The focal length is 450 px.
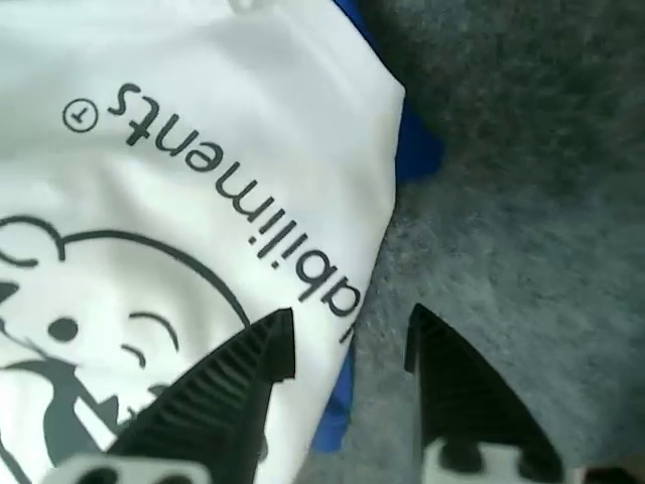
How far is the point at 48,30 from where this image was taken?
0.481ft

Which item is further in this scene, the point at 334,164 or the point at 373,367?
the point at 373,367

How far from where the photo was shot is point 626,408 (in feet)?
0.558

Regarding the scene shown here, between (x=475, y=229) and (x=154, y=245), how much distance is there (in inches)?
4.67

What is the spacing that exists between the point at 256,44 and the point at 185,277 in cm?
8.1

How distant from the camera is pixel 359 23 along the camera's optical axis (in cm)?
14.6

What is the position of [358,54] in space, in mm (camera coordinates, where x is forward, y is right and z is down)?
(145, 12, -60)

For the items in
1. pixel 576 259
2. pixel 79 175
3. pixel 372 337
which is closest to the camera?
pixel 79 175

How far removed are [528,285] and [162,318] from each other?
0.443 feet

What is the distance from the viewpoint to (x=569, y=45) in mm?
160

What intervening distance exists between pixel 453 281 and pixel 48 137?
154 millimetres

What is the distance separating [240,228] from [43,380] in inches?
3.25

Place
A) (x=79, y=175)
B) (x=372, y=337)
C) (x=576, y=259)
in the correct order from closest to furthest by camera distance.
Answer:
(x=79, y=175) → (x=576, y=259) → (x=372, y=337)

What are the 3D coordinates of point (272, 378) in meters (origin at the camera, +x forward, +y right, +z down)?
(0.116, -0.012, 0.035)

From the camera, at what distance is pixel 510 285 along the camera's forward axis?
0.176 meters

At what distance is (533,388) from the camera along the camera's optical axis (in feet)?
0.587

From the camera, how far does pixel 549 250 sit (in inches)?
6.74

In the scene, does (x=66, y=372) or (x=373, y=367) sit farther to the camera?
(x=373, y=367)

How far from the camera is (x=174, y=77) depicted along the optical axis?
0.498ft

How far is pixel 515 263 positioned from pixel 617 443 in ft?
0.256

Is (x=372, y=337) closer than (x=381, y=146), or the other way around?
(x=381, y=146)

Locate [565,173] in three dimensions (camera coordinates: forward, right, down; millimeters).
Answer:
(166, 89, -25)

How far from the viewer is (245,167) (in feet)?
0.512
